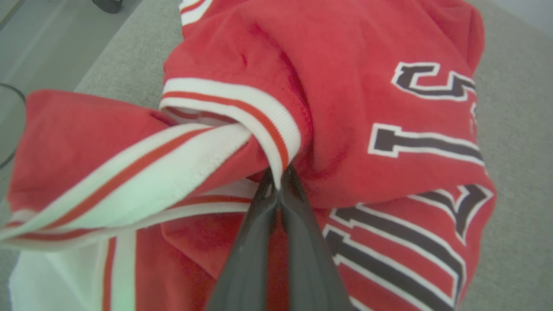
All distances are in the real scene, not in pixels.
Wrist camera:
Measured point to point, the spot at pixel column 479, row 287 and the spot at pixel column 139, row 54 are 27.2 centimetres apart.
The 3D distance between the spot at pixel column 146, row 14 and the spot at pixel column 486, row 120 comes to 28.2 centimetres.
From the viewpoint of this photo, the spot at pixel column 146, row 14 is 16.3 centimetres away.
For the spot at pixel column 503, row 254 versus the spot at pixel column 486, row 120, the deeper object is the spot at pixel column 486, row 120.
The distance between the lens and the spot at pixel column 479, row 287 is 12.0 centimetres.
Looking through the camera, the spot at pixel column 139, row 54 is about 14.5 centimetres away.
